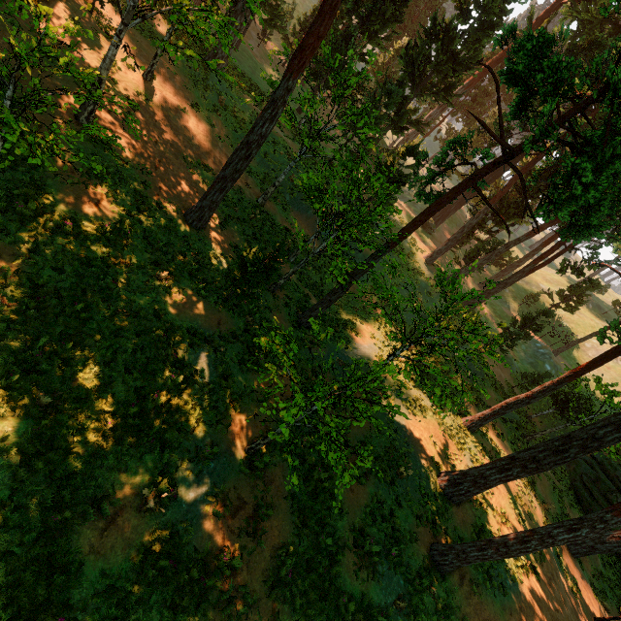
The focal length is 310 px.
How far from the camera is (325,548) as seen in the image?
9.18m

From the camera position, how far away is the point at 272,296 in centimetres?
1627

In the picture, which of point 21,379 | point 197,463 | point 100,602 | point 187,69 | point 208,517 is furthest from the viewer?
point 187,69

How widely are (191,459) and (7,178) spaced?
984 centimetres

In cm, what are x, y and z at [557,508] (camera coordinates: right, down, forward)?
(1618, 1300, 2034)

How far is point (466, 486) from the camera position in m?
13.3

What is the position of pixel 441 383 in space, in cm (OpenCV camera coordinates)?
(474, 264, 1120)

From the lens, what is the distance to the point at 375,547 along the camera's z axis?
9859 millimetres

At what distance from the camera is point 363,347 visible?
1925 centimetres

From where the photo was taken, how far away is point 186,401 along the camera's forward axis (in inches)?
360

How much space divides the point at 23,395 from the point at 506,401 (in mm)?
20479

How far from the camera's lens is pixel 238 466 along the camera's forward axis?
354 inches

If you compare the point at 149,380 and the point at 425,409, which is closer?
the point at 149,380

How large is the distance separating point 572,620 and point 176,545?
18.5 meters

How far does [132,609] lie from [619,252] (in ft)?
75.2

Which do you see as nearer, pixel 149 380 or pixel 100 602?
pixel 100 602

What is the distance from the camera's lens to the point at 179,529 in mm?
7180

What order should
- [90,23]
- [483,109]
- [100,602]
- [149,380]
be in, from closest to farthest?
[100,602]
[149,380]
[90,23]
[483,109]

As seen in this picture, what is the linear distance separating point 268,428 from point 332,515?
343 centimetres

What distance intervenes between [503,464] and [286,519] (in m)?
9.21

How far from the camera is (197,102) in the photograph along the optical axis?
843 inches

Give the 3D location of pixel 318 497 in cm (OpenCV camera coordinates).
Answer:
(27, 610, 1015)

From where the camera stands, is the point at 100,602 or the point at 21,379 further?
the point at 21,379
